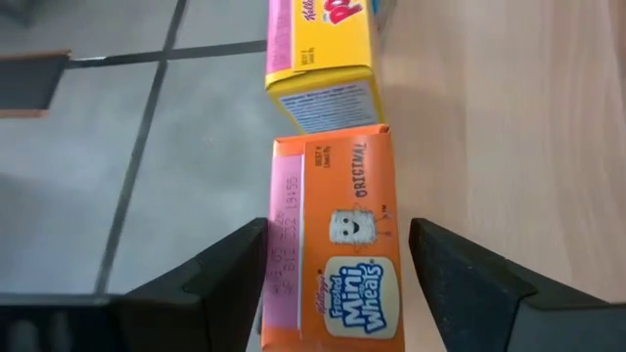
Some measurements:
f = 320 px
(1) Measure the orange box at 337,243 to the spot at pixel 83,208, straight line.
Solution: About 200.0 centimeters
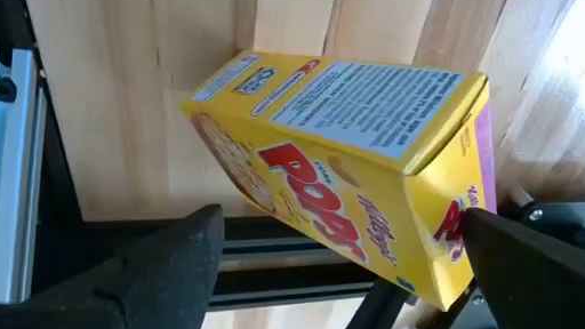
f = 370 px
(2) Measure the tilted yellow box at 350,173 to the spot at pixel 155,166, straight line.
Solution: About 14.4 centimeters
